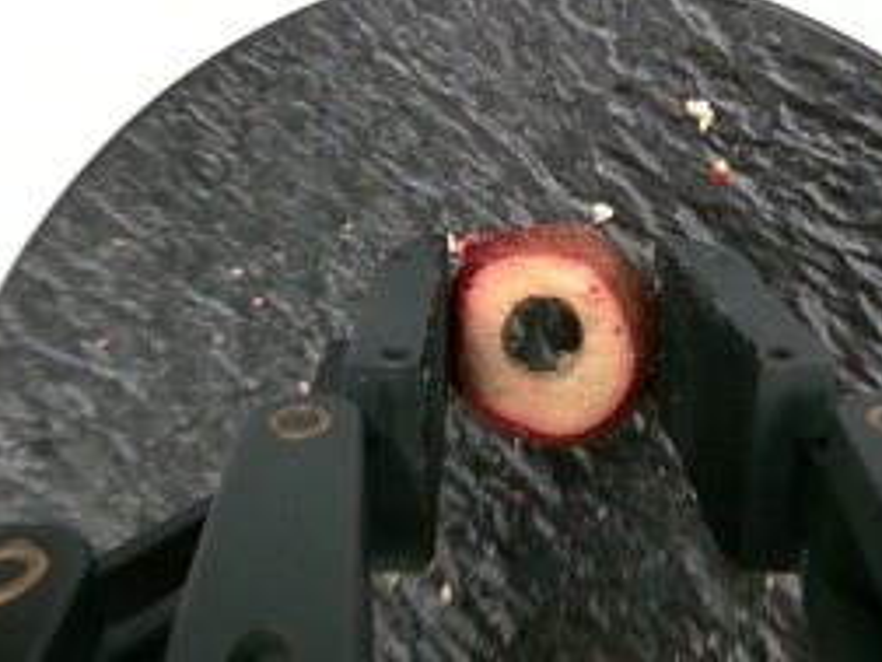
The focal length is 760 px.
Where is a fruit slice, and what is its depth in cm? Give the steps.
Pixel: (582, 306)
Edges: (554, 225), (554, 443)
Size in pixels = 443 - 225 = 218 px
True size: about 2.5 cm
Distance = focal length * true size / size in pixels = 760 * 2.5 / 218 = 8.7 cm
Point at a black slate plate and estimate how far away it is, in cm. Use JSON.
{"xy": [456, 99], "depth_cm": 13.8}
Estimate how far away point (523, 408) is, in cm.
8.7
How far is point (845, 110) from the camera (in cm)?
12.2
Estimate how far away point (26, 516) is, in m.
0.139
